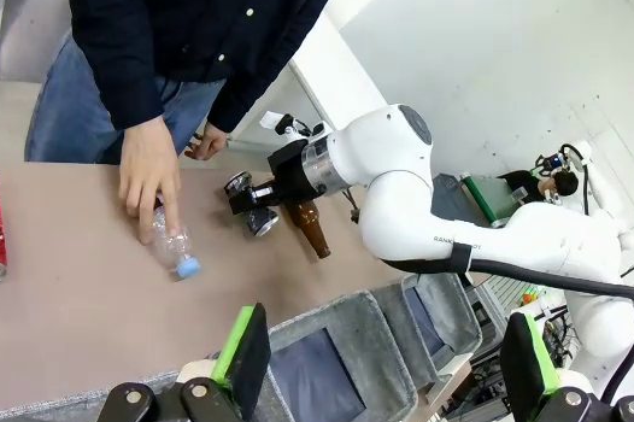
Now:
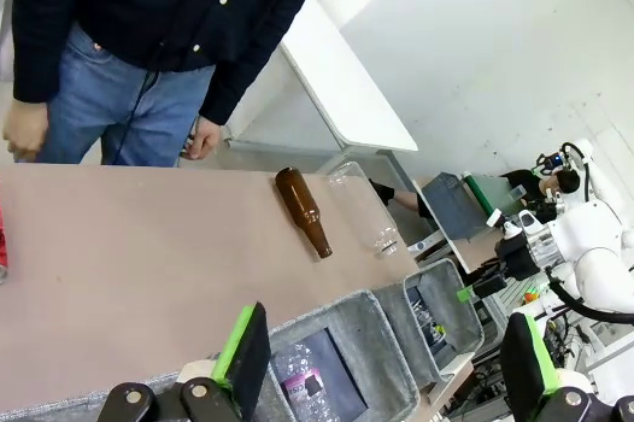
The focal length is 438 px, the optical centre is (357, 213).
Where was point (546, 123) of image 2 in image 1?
[545, 125]
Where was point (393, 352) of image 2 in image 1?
[391, 353]
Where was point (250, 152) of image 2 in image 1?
[247, 152]
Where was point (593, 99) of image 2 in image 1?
[592, 101]
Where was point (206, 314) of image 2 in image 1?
[205, 313]
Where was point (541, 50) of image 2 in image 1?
[541, 51]
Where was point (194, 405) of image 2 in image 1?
on the gripper
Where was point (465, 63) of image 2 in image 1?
[465, 64]
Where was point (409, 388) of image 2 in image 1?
[407, 389]
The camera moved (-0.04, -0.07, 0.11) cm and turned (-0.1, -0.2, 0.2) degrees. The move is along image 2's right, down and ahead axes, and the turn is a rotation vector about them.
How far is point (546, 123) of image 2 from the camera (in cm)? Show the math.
In image 1: (545, 125)
Lens distortion: too large to triangulate
Estimated depth ≈ 309.4 cm
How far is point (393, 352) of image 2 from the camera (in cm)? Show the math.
In image 1: (391, 353)
Lens distortion: small
Corrected for the turn = (391, 353) rotated by (0.1, 0.2, -0.2) degrees = (393, 352)
Disparity in x = 393 − 393 = 0 px, too small to triangulate
Estimated depth ≈ 70.4 cm
